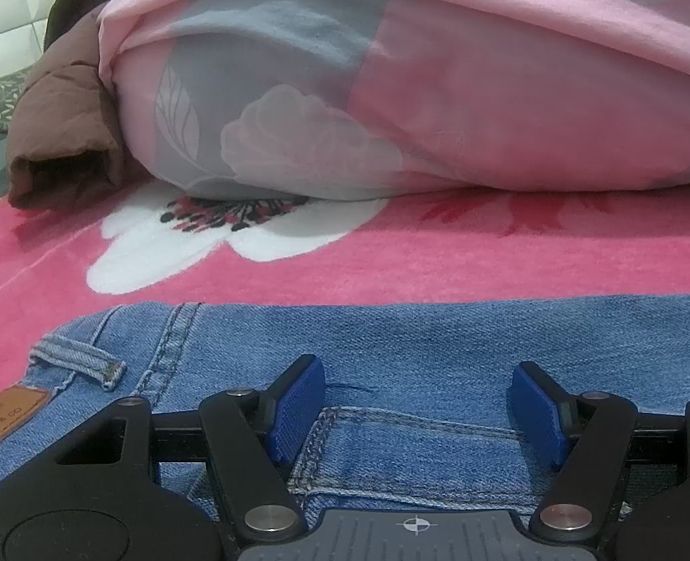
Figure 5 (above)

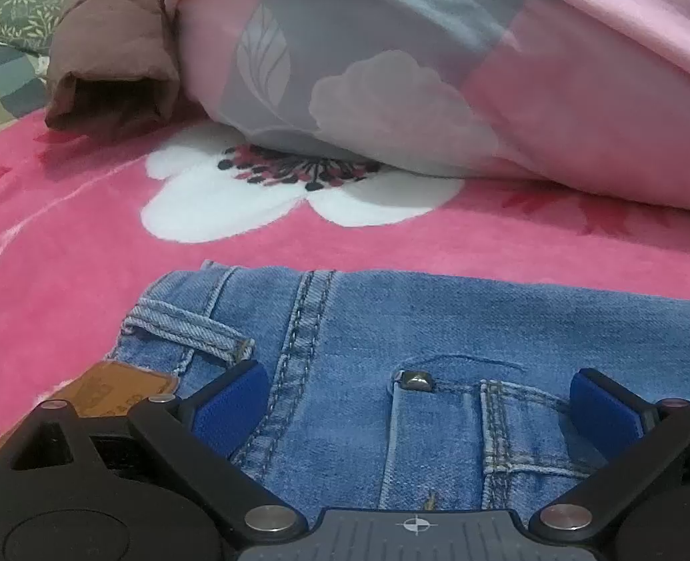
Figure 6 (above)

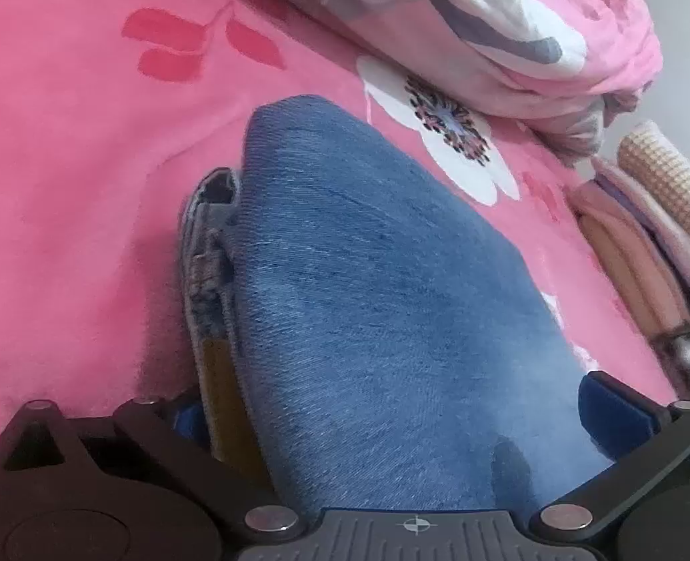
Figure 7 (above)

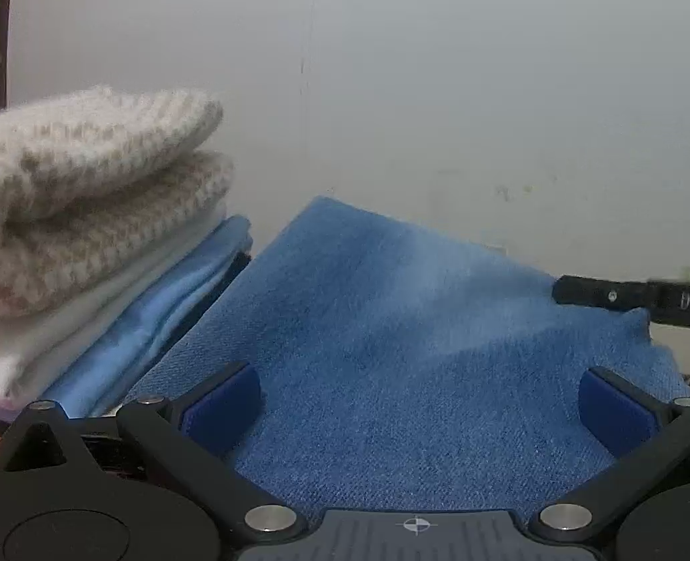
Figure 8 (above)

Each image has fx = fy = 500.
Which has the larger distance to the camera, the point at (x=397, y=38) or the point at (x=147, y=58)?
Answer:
the point at (x=147, y=58)
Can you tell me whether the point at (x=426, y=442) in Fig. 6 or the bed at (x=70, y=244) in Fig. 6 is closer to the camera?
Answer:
the point at (x=426, y=442) in Fig. 6
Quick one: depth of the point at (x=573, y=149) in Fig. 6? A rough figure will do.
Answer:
253 millimetres
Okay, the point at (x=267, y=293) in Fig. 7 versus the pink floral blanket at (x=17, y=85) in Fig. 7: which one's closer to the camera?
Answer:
the point at (x=267, y=293) in Fig. 7
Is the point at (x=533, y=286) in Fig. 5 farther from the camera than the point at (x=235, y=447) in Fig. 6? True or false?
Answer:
true
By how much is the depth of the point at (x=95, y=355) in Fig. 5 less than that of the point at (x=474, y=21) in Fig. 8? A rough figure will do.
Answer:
782 millimetres
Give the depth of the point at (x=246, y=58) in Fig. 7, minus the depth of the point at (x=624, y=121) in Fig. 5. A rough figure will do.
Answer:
60 millimetres
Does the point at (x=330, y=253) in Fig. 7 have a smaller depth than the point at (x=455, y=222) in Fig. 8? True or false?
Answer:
true
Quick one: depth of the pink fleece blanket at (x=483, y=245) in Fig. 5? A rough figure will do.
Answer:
250 millimetres
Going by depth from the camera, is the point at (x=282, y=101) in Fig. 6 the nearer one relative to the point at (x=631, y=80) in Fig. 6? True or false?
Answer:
false
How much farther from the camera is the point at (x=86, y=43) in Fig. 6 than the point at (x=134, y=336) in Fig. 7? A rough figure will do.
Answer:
164 millimetres
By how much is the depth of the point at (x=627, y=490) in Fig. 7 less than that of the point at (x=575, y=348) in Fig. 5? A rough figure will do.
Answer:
83 millimetres
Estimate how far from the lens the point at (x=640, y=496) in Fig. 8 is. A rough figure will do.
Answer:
62 millimetres
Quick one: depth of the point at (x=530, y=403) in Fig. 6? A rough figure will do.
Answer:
145 millimetres
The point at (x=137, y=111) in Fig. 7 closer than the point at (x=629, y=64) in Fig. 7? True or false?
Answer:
true
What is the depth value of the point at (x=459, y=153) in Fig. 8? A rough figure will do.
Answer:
1070 millimetres
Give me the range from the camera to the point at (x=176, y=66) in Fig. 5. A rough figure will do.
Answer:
287 millimetres
